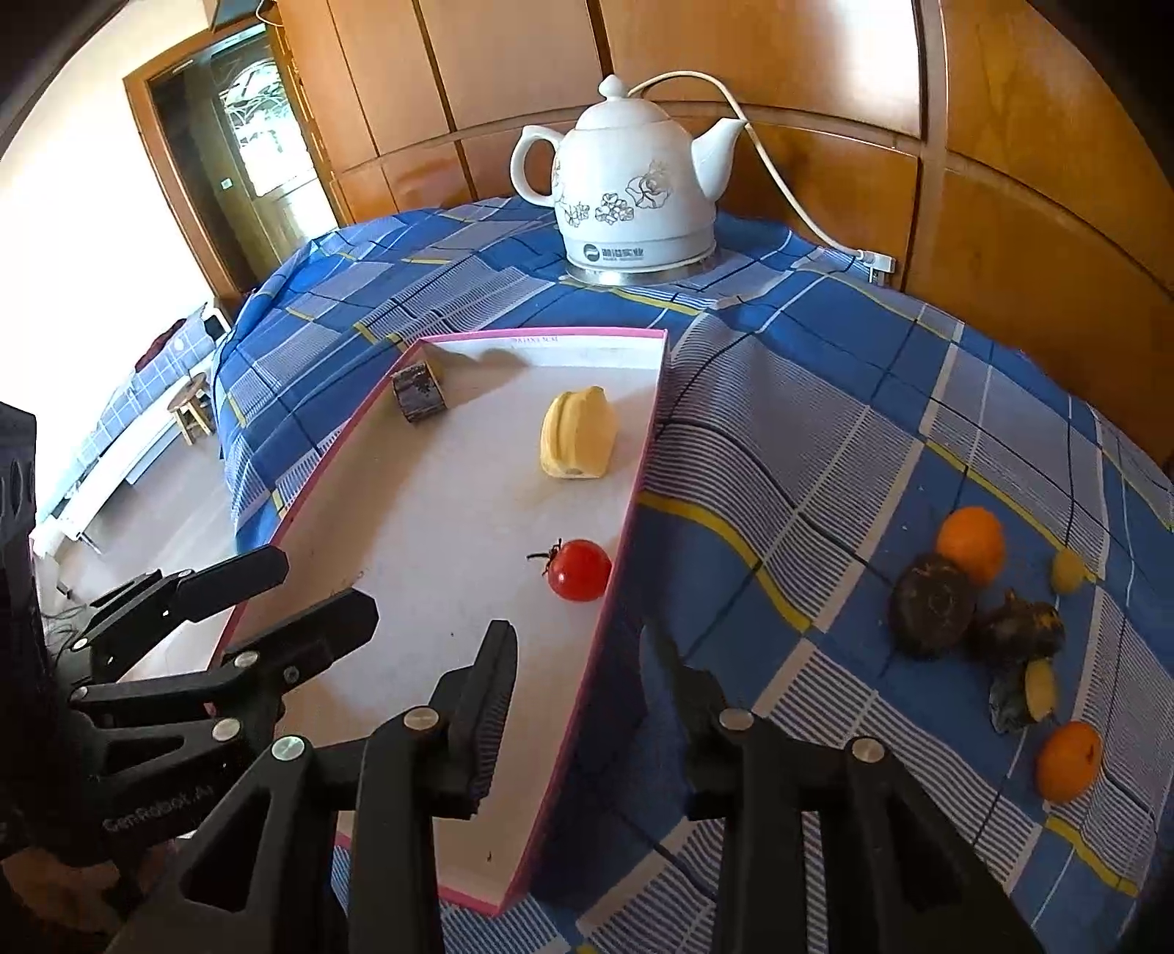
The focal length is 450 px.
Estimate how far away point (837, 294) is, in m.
0.312
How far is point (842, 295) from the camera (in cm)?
31.1
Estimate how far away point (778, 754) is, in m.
0.065
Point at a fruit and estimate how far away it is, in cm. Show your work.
Location: (577, 571)
Edges: (549, 586), (601, 547)
Apparent size = √((601 - 549)² + (586 - 547)²) = 65 px
Real size ≈ 2.7 cm
Distance from the camera = focal length × real size / apparent size = 450 × 2.7 / 65 = 18.7 cm
